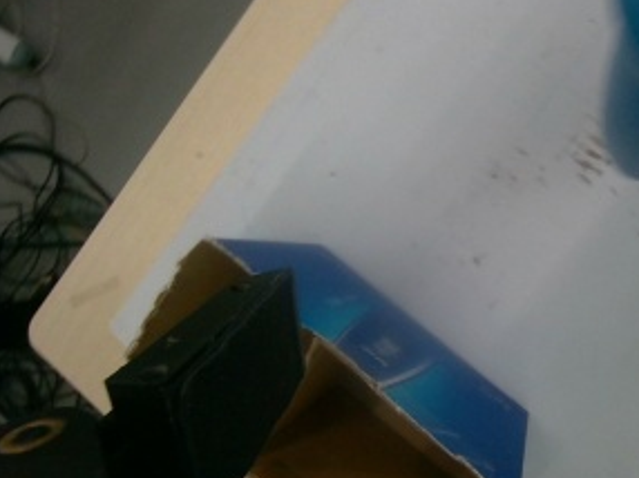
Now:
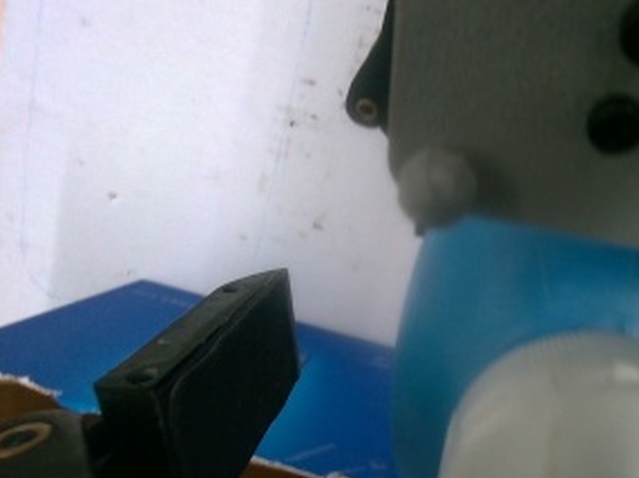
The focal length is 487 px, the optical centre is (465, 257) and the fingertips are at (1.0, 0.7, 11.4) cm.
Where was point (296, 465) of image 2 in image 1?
[436, 436]
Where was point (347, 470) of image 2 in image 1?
[469, 458]
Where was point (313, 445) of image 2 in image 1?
[445, 428]
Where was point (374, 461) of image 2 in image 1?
[486, 462]
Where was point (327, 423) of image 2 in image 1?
[452, 417]
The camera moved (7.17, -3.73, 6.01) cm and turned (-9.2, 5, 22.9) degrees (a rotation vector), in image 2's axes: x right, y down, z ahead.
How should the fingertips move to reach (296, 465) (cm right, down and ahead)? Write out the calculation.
Same point in image 1: (436, 436)
Lens distortion: small
Without the rotation = (436, 436) rotated by (9.2, -5, -22.9) degrees = (451, 359)
Disparity in x = 451 - 296 = 155 px
Pixels from centre = 451 - 465 = -14 px
Depth = (focal length * move right - pixels from centre * move ahead) / disparity = (487 * 7.17 - (-14) * 6.01) / 155 = (3491.79 - (-84.14)) / 155 = 3575.93 / 155 = 23.1 cm
Right of the camera = (x - centre x) * depth / focal length = (296 - 465) * 23.1 / 487 = -8.0 cm
Down from the camera = (y - centre y) * depth / focal length = (465 - 257) * 23.1 / 487 = 9.9 cm
Offset = (right, down, depth) - fingertips = (-8.0, 9.9, 23.1) - (1.0, 0.7, 11.4) = (-9.0, 9.2, 11.7) cm
Would closing now pinch that exact spot? no
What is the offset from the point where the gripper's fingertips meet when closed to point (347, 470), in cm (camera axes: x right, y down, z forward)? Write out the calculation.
Same point in image 1: (469, 458)
Lens distortion: small
Without the rotation = (469, 458) rotated by (9.2, -5, -22.9) degrees = (487, 365)
Disparity in x = 487 - 347 = 140 px
Pixels from centre = 487 - 465 = 22 px
Depth = (focal length * move right - pixels from centre * move ahead) / disparity = (487 * 7.17 - 22 * 6.01) / 140 = (3491.79 - 132.22) / 140 = 3359.57 / 140 = 24.0 cm
Right of the camera = (x - centre x) * depth / focal length = (347 - 465) * 24.0 / 487 = -5.8 cm
Down from the camera = (y - centre y) * depth / focal length = (470 - 257) * 24.0 / 487 = 10.5 cm
Offset = (right, down, depth) - fingertips = (-5.8, 10.5, 24.0) - (1.0, 0.7, 11.4) = (-6.8, 9.8, 12.6) cm
Would closing now pinch that exact spot? no
